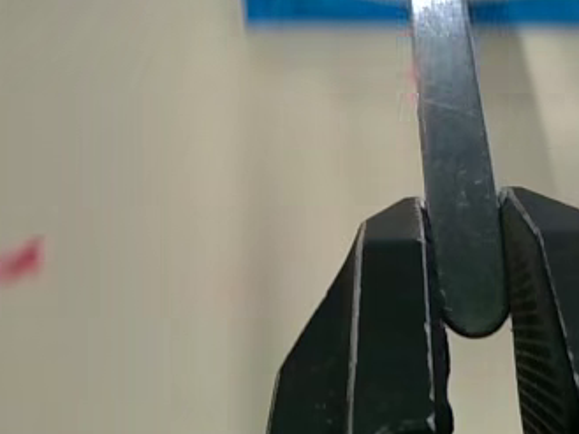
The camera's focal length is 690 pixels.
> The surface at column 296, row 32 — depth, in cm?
12.6 cm.
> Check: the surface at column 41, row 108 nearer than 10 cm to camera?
No.
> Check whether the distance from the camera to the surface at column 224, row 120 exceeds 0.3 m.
No.
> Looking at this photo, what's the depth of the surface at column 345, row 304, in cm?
7.4 cm.
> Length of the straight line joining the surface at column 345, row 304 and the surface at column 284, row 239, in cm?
5.1 cm.
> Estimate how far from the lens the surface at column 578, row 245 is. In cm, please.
7.2 cm.
